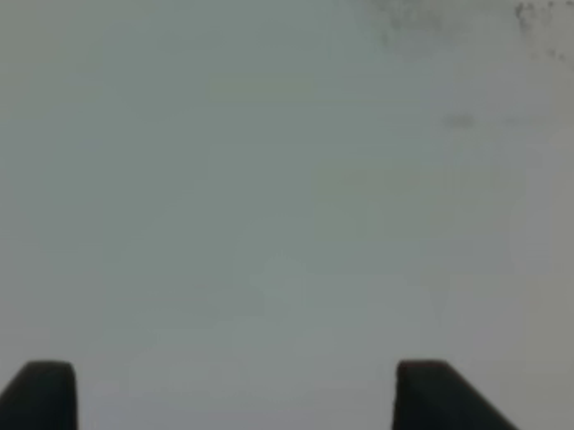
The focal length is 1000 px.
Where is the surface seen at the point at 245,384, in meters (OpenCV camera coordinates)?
(-0.013, 0.052, 0.317)

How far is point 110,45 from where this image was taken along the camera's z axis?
0.387 meters

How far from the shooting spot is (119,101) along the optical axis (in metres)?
0.372

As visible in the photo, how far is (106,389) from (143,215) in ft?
0.208

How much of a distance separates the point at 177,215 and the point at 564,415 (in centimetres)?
13.8

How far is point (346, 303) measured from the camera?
334 millimetres

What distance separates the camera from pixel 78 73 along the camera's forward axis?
1.242 ft

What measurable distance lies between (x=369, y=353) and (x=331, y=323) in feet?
0.050

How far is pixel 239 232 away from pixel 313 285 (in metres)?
0.031

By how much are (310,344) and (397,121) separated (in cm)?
9.6

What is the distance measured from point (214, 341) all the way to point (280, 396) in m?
0.027

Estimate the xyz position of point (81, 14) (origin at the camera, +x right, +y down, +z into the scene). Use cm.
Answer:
(-8.2, -8.1, 39.6)

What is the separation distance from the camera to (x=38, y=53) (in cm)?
38.3

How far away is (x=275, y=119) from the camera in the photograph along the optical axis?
1.219 ft

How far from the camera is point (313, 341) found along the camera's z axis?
1.071ft

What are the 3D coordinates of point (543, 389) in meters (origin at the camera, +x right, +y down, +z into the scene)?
(0.078, 0.053, 0.324)

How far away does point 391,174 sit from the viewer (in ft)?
1.188

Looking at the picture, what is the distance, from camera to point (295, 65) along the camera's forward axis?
1.268 ft
